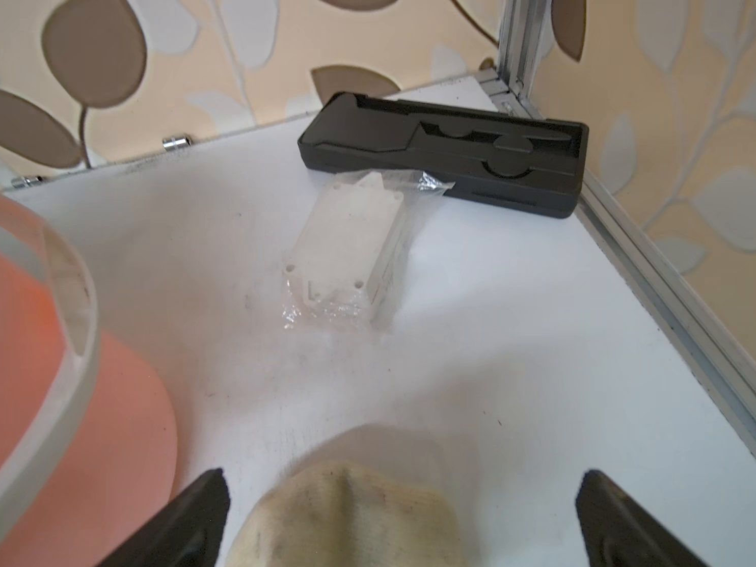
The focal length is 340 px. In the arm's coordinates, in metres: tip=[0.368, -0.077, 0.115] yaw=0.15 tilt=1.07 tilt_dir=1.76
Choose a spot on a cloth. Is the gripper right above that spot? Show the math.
Cloth: pixel (345, 534)
Going straight down, the gripper lands at: (413, 522)
Error right in the image ≈ -0.032 m
Error up in the image ≈ -0.004 m
Image right, in the arm's axes = (cos(yaw), sin(yaw)) = (cos(0.15), sin(0.15)) = (0.989, 0.149)
Image up, in the arm's axes = (-sin(yaw), cos(yaw)) = (-0.149, 0.989)
Move = error right * image right + error up * image up = -0.032 * (0.989, 0.149) + (-0.004) * (-0.149, 0.989) = (-0.031, -0.009) m
Target = tip + move = (0.368, -0.077) + (-0.031, -0.009) = (0.337, -0.086) m
Length of the move = sqrt((-0.031)^2 + (-0.009)^2) = 0.032 m
Lined up (within 0.02 m)? 0.032 >= 0.02, so no
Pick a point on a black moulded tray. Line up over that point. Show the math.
Black moulded tray: pixel (451, 148)
Going straight down, the gripper lands at: (413, 522)
Error right in the image ≈ 0.038 m
Error up in the image ≈ 0.261 m
Image right, in the arm's axes = (cos(yaw), sin(yaw)) = (cos(0.15), sin(0.15)) = (0.989, 0.149)
Image up, in the arm's axes = (-sin(yaw), cos(yaw)) = (-0.149, 0.989)
Move = error right * image right + error up * image up = 0.038 * (0.989, 0.149) + 0.261 * (-0.149, 0.989) = (-0.001, 0.264) m
Target = tip + move = (0.368, -0.077) + (-0.001, 0.264) = (0.367, 0.187) m
Length of the move = sqrt((-0.001)^2 + 0.264^2) = 0.264 m
Lined up before the move (within 0.02 m)? 0.264 >= 0.02, so no
